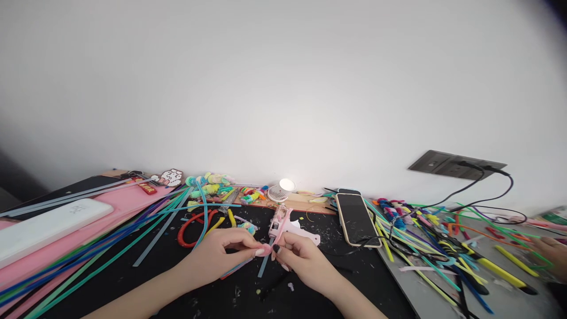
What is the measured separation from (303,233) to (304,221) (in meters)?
0.062

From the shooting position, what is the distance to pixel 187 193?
0.358 metres

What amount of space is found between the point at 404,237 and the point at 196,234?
0.498 m

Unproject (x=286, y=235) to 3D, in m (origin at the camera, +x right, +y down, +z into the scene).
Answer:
(0.005, 0.173, 0.240)

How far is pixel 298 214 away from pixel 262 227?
11.1 cm

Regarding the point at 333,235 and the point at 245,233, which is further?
the point at 333,235

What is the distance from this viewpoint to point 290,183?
1.291ft

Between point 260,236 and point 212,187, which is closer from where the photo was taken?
point 260,236

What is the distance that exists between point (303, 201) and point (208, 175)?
1.000ft

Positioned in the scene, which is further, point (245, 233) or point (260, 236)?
point (260, 236)

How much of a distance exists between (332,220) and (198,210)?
1.155 feet

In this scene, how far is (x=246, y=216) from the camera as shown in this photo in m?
0.347

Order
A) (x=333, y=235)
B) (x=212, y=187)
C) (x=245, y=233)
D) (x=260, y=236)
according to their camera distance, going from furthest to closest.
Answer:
(x=212, y=187) > (x=333, y=235) > (x=260, y=236) > (x=245, y=233)

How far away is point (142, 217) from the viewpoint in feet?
0.915

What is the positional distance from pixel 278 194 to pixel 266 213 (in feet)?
0.231

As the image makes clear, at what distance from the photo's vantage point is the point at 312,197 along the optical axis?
1.560 ft

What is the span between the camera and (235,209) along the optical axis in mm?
361

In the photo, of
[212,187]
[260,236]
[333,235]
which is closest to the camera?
[260,236]

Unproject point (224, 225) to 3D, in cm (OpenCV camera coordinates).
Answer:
(-13.2, 19.5, 31.2)

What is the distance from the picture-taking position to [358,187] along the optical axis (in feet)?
1.636

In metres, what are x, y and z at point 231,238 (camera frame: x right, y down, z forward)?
(-0.079, 0.157, 0.211)

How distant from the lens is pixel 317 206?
43.4cm

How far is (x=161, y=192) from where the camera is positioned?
1.186 feet
